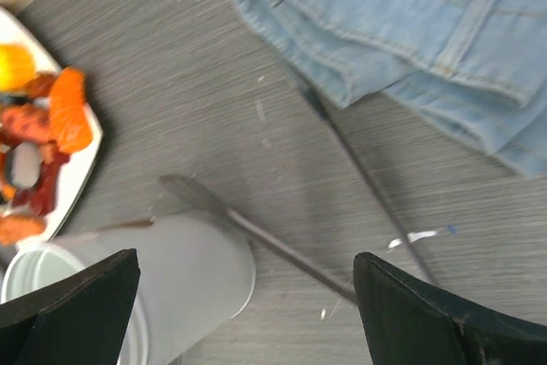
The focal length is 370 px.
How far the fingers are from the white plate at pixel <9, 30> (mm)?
420 millimetres
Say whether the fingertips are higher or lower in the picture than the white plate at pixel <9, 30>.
lower
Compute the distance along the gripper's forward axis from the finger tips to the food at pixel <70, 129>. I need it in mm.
212 millimetres
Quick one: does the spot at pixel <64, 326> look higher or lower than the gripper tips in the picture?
lower
